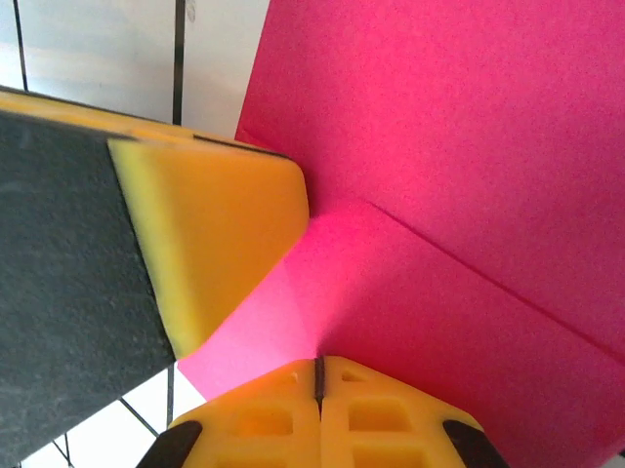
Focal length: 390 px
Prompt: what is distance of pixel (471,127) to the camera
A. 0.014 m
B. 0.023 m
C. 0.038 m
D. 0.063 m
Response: D

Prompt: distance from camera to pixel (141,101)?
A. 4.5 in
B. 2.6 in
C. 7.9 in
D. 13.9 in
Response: A

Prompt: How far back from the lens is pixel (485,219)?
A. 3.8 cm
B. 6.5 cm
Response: B

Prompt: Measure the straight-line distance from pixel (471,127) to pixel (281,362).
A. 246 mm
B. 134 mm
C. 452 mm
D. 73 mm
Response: D

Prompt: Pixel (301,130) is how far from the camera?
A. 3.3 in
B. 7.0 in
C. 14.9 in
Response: A

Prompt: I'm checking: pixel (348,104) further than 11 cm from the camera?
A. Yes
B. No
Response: B

